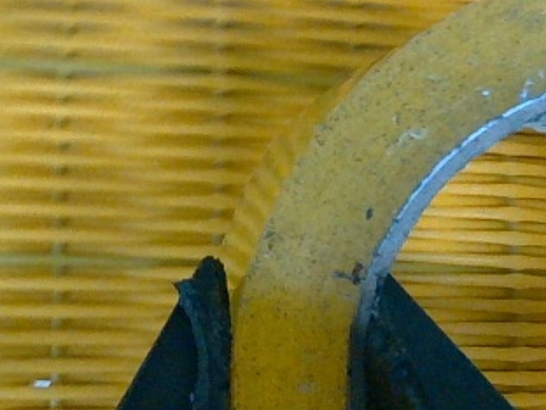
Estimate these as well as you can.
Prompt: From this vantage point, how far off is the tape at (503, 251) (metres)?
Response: 0.174m.

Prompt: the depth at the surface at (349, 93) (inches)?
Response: 3.5in.

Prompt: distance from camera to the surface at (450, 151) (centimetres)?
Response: 9.0cm.

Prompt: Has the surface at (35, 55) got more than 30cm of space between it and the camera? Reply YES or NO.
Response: NO.

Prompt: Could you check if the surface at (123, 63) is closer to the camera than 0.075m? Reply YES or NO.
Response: NO.

